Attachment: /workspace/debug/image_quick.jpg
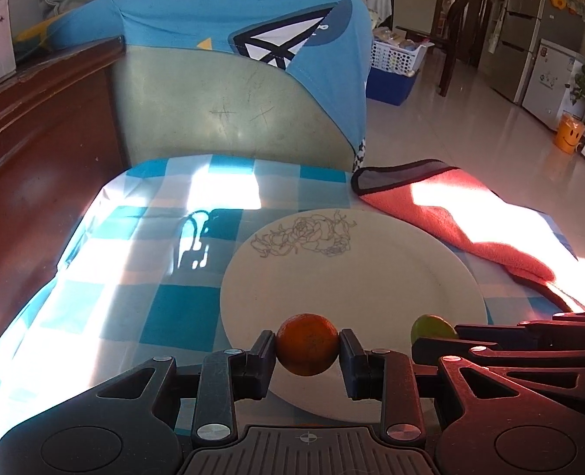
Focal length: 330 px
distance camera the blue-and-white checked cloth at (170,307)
9.1 in, roughly.
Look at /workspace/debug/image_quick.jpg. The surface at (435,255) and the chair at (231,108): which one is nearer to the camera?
The surface at (435,255), I think.
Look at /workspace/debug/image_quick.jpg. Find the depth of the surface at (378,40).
The depth is 55.4 in.
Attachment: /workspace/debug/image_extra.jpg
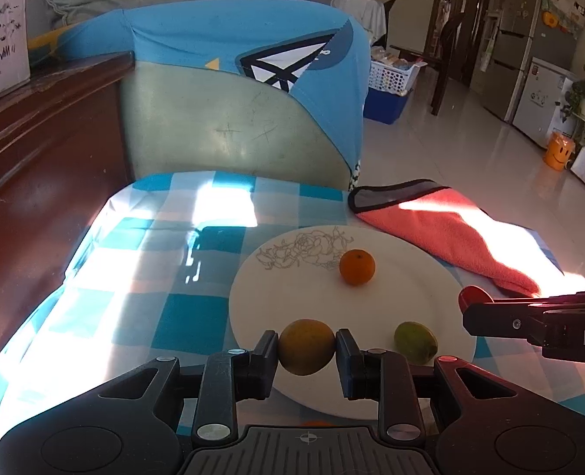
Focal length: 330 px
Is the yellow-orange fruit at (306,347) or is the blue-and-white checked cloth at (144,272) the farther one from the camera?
the blue-and-white checked cloth
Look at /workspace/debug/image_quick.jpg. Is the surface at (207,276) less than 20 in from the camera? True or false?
True.
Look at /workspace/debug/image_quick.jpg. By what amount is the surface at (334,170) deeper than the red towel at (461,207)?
2.9 in more distance.
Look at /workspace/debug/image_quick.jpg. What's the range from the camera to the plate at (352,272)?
Maybe 10.3 in.
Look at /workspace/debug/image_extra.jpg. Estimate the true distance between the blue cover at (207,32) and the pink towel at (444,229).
My estimate is 14.0 in.
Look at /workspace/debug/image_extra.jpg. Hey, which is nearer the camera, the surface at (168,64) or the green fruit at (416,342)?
Should be the green fruit at (416,342).
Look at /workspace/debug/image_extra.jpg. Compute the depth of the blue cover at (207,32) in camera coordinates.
That's 12.3 in.
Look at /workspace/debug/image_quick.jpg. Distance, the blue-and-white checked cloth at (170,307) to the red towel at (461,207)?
Looks like 12.0 in.
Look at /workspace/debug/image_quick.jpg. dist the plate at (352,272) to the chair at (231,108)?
Roughly 9.6 in in a straight line.
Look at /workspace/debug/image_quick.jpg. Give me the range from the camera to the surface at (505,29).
The surface at (505,29) sits about 86.9 in away.
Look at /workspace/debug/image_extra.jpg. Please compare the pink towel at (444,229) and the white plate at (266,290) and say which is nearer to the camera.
I'd say the white plate.
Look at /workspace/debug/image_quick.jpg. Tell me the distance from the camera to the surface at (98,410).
Close to 2.4 in.
